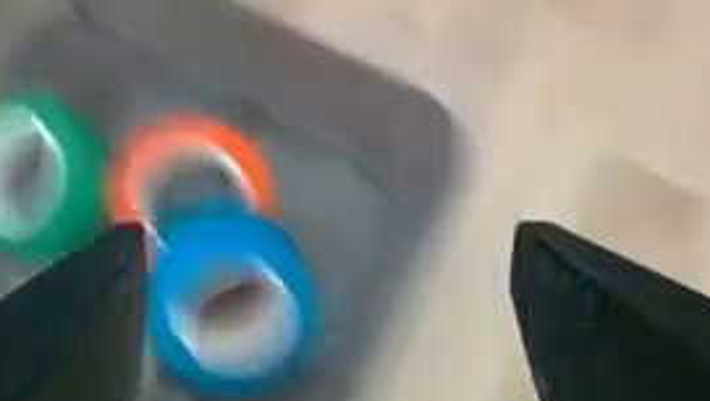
- How much distance lies between the spot at pixel (226,53) and the spot at pixel (491,231), point to point? Report lengths in centimeters. Answer in JSON.
- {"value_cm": 13.4}
- Can you estimate how far the spot at pixel (171,289) is from the blue tape roll @ (229,297)? Report lengths in centimeters. Answer in JSON.
- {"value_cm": 2.1}
- What's the camera depth reading for the blue tape roll @ (229,297)? Report lengths in centimeters. Answer in JSON.
- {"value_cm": 30.0}
- Need depth of the spot at pixel (483,342) from the camera. Report lengths in centimeters. Answer in JSON.
- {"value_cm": 35.3}
- Is the spot at pixel (491,231) less than 21 cm away from where the picture was taken? Answer in JSON.
- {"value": false}
- From where this photo was taken, how far away is the spot at pixel (132,38)? Report lengths in centimeters. Answer in JSON.
- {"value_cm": 35.8}
- I need the actual distance from the spot at pixel (315,114) to the spot at pixel (483,342), not the on-screen one. Report lengths in centimeters. Answer in JSON.
- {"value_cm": 11.4}
